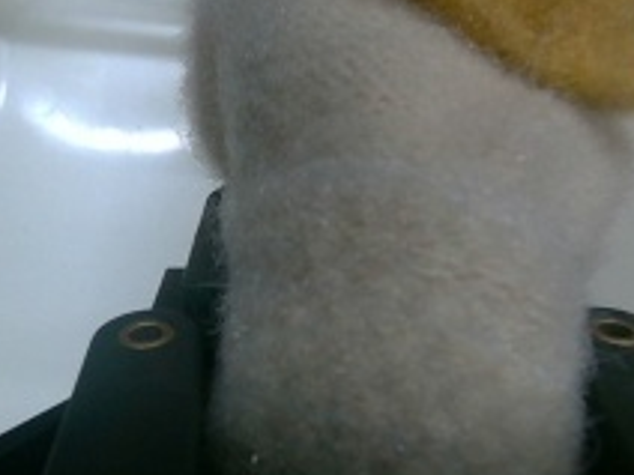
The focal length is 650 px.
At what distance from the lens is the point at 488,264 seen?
6.8cm

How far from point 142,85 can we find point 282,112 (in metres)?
0.170

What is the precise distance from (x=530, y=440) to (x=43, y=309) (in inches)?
7.11

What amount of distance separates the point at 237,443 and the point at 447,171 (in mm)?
36

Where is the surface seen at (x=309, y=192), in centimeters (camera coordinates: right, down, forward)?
(-0.1, -0.5, 7.1)

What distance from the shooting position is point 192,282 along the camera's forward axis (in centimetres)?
9.3

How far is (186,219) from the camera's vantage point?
0.226 meters

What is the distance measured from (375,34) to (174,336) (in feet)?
0.142

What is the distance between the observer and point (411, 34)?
0.076 m

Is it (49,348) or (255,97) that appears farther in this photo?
(49,348)

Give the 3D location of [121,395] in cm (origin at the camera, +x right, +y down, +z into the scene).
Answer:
(-2.1, 1.7, 6.8)

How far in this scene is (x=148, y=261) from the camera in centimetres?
21.9

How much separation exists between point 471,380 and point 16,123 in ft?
0.659

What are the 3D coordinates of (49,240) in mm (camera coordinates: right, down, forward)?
(-89, 1, 212)

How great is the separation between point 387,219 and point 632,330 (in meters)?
0.038

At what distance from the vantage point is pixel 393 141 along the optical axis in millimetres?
72

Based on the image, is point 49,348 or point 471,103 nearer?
point 471,103

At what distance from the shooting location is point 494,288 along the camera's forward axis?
6.7 centimetres

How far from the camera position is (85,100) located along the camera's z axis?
22.6 cm

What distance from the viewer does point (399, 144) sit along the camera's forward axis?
7.2 centimetres

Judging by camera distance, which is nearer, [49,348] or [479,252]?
[479,252]
